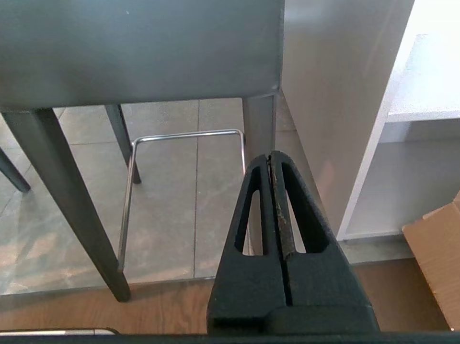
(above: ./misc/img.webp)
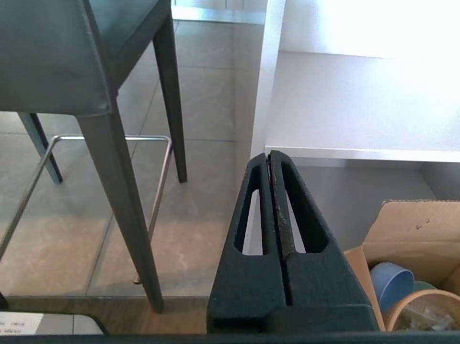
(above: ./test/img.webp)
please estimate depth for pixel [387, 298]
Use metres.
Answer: around 0.586 m
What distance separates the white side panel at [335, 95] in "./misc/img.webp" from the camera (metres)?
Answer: around 0.654 m
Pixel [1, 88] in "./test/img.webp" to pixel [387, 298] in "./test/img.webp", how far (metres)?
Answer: around 0.690 m
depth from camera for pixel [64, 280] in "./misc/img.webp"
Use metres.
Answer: around 0.802 m
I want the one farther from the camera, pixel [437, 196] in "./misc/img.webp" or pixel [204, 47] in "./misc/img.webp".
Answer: pixel [437, 196] in "./misc/img.webp"
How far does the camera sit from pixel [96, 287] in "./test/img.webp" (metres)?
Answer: around 0.742 m
